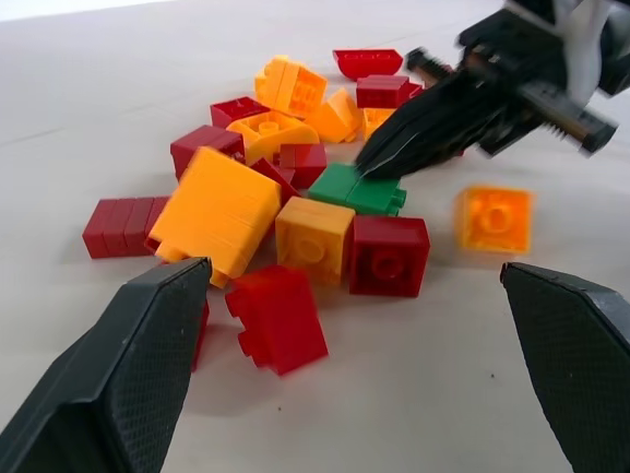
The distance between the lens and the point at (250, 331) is 5.8 inches.
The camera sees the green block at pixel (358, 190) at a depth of 8.0 inches.
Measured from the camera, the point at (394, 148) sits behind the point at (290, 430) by 2.4 inches.
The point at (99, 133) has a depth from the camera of 12.4 inches.
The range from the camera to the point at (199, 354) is 6.5 inches.
